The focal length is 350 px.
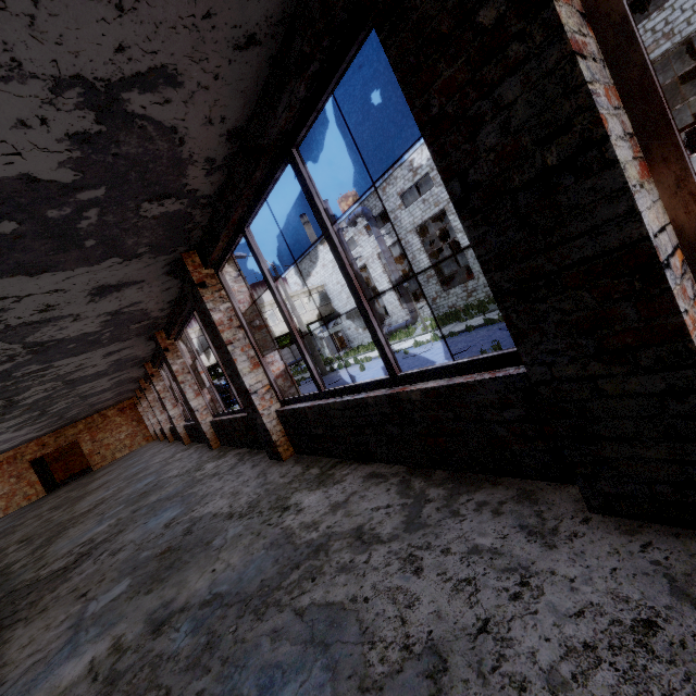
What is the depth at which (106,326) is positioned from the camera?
6.29 metres

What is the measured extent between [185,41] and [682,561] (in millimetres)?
3434

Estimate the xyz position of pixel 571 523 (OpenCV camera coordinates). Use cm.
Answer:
(109, 86, 171)

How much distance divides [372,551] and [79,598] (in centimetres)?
346

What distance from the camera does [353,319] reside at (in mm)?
34531

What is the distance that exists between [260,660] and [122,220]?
12.1 ft

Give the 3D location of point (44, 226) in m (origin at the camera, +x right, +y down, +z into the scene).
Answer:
(-2.58, -1.03, 2.95)

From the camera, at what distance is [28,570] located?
5.58m

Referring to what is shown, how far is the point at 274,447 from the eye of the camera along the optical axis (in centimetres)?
498

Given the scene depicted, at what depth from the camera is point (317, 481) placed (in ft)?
12.1

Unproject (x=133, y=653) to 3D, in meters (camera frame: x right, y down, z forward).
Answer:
(-1.42, 2.02, 2.30)

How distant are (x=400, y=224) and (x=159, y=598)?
86.5ft

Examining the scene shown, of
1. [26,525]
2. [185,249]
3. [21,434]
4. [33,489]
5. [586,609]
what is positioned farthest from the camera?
[33,489]

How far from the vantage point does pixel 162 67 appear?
2.08m

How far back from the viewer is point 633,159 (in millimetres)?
1241

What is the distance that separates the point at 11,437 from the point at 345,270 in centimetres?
1931

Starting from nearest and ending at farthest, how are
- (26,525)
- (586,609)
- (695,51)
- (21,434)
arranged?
(586,609)
(26,525)
(21,434)
(695,51)

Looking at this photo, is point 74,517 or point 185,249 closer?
point 185,249

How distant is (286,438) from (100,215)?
3.39m

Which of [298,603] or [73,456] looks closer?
[298,603]

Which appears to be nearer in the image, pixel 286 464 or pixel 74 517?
pixel 286 464

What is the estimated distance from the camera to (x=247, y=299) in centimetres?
511

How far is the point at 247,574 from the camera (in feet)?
8.45
